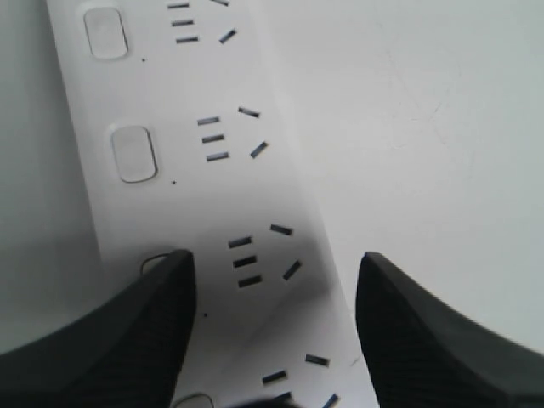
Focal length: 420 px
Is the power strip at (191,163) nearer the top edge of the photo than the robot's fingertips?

Yes.

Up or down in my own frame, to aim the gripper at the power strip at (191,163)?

Shift up.

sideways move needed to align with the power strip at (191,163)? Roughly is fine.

Looks like 3 cm left.

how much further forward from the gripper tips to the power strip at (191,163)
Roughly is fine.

3 cm ahead.

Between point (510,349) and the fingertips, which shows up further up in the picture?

In the picture, the fingertips appear further up.

